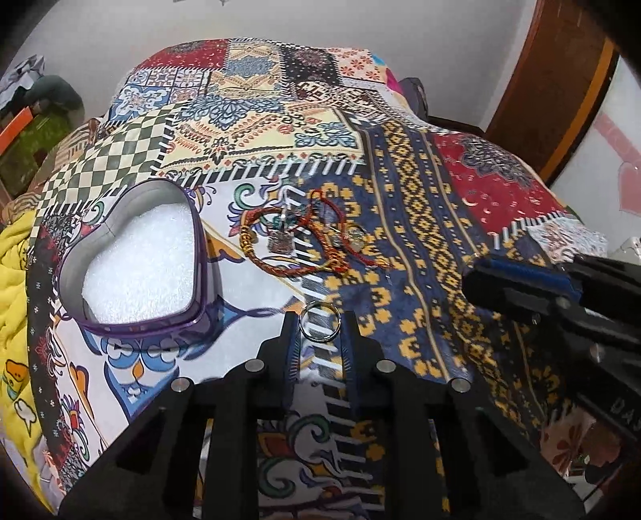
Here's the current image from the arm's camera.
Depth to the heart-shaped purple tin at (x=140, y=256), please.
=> Approximately 4.3 inches
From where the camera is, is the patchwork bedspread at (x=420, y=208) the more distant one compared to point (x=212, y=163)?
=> Yes
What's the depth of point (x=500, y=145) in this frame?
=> Approximately 56.3 inches
